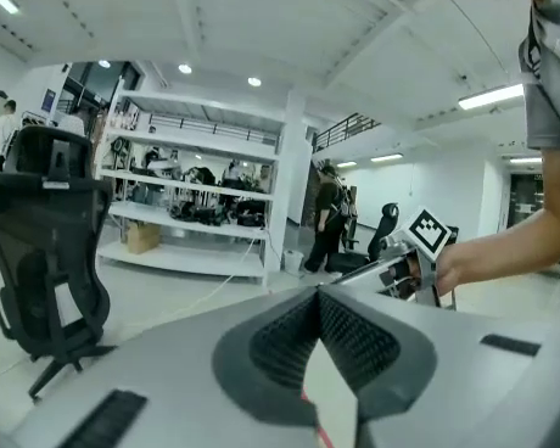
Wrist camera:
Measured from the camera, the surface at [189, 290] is 1.93 metres away.
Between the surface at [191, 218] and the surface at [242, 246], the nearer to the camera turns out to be the surface at [191, 218].
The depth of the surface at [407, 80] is 1.85 metres.
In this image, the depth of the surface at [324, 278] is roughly 2.70 metres.
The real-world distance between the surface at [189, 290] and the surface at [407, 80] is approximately 4.08 metres.
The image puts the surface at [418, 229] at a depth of 0.20 metres.
